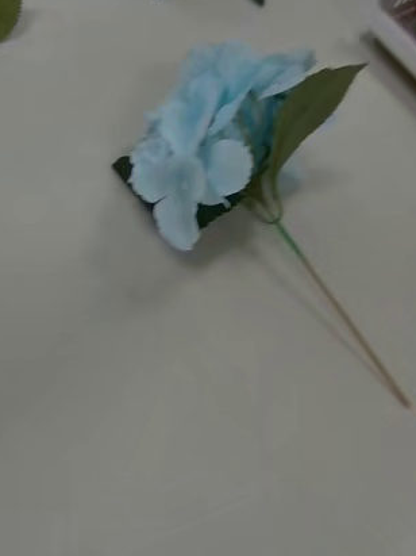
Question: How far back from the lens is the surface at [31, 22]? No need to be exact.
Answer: 41cm

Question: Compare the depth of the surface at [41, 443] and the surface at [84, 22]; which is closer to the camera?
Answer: the surface at [41, 443]

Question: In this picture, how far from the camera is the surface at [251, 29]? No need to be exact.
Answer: 53cm

